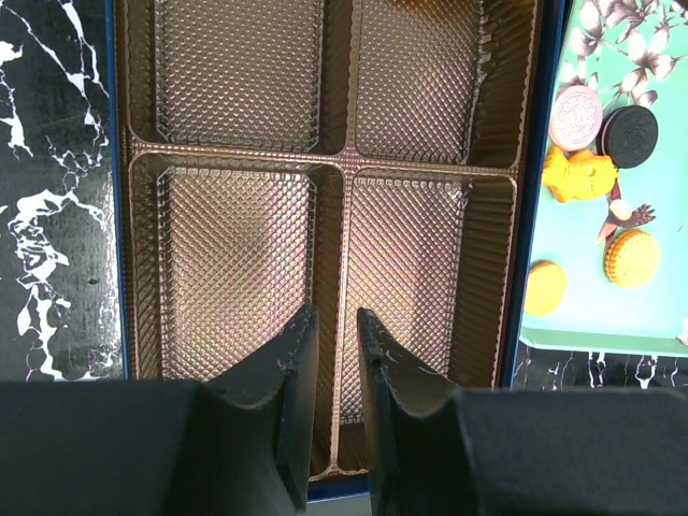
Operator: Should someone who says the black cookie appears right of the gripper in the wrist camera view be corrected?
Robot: No
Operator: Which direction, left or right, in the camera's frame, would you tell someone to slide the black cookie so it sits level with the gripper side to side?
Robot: Left
